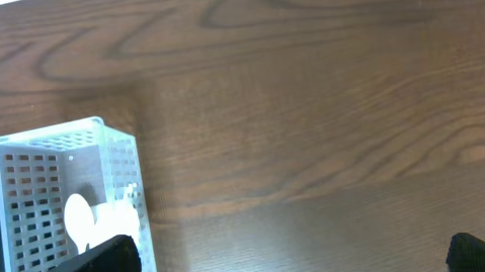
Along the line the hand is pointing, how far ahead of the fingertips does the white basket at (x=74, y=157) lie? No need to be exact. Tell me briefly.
31 centimetres ahead.

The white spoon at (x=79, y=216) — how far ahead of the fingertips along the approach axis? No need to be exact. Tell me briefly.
26 centimetres from the fingertips.

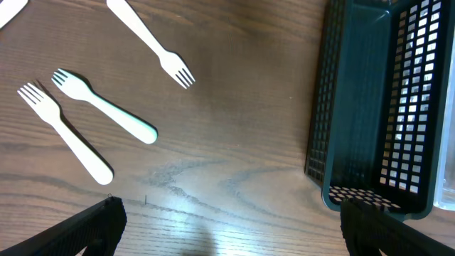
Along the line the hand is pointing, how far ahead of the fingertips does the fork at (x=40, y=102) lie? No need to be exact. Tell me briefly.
21 centimetres ahead.

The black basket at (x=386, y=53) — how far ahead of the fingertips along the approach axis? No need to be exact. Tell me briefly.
28 centimetres from the fingertips.

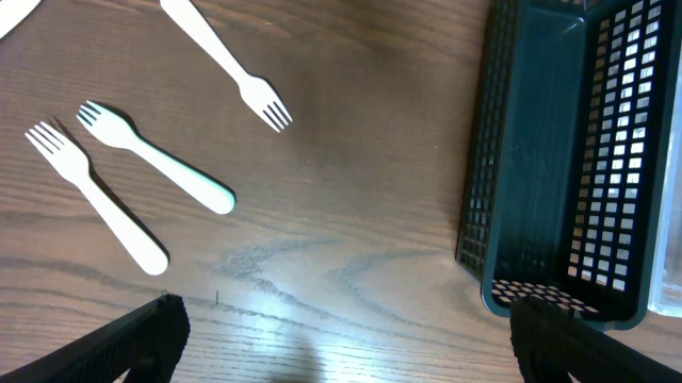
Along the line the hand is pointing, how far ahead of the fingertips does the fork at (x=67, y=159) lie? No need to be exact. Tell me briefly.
21 centimetres ahead.

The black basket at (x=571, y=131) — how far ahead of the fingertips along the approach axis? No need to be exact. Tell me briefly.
26 centimetres from the fingertips.

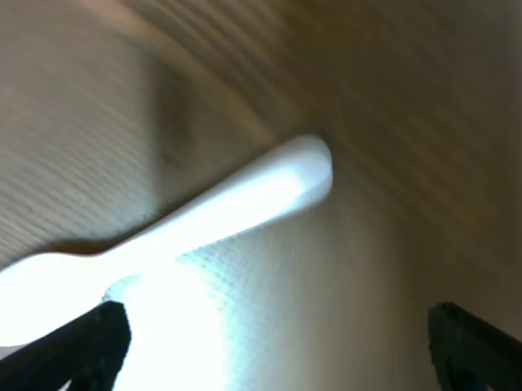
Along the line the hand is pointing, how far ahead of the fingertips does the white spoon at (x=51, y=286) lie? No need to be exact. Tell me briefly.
5 centimetres ahead.

